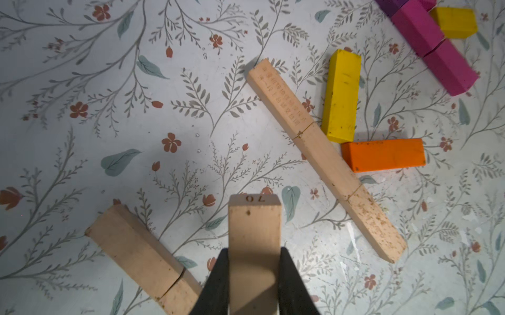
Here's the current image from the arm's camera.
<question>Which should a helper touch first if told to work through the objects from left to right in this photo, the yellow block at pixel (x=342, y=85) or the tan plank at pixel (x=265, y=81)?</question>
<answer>The tan plank</answer>
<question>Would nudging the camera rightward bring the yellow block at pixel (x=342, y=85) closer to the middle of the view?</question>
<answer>Yes</answer>
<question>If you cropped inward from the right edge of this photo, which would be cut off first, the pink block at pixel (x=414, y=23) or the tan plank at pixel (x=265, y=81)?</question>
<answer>The pink block</answer>
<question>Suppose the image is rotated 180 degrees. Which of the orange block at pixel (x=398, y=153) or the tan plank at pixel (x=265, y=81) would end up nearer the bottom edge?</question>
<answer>The tan plank</answer>
